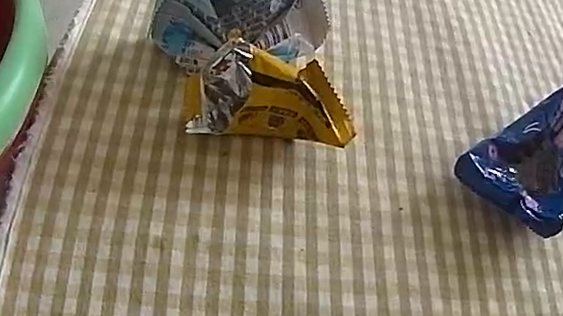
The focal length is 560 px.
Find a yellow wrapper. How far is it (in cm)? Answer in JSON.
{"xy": [248, 91], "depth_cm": 23.1}
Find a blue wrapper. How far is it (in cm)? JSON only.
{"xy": [536, 165], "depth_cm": 28.6}
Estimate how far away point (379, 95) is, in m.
0.30
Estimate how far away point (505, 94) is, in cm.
32.9
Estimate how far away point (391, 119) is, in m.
0.29
